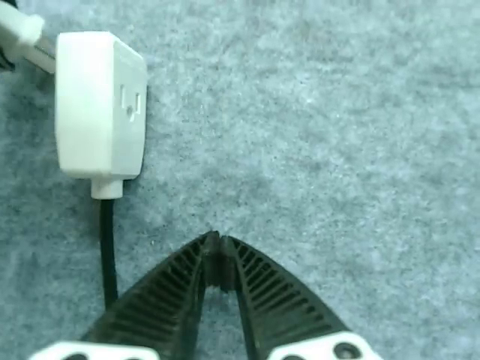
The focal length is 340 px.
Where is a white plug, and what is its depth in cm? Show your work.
Location: (100, 89)
Edges: (98, 198), (102, 32)
Size in pixels = sqrt((102 - 98)^2 + (198 - 32)^2) = 166 px
Real size: about 5.8 cm
Distance = focal length * real size / size in pixels = 340 * 5.8 / 166 = 11.9 cm
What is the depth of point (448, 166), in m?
0.145
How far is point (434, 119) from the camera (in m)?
0.149
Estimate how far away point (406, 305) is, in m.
0.136
